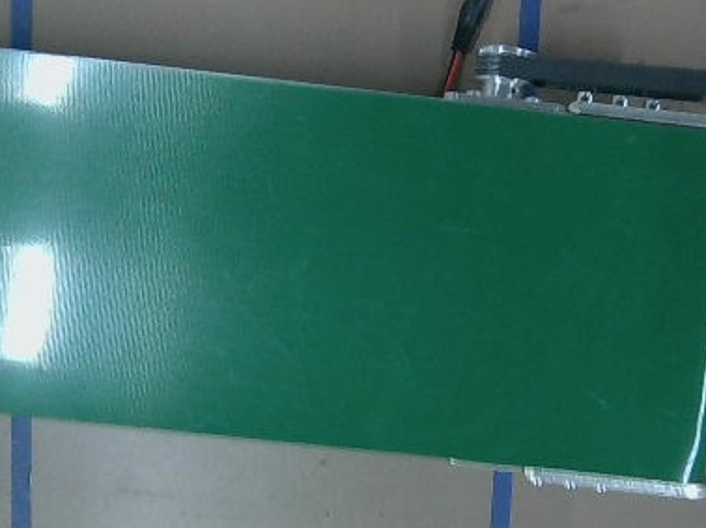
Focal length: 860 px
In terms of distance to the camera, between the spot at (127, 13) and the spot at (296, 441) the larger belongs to the spot at (127, 13).
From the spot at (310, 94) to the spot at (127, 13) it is 12.4 centimeters.
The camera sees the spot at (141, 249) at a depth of 36.6 centimeters.
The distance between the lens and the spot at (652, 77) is 35.1 centimeters.
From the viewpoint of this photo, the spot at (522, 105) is 34.9 centimeters away.
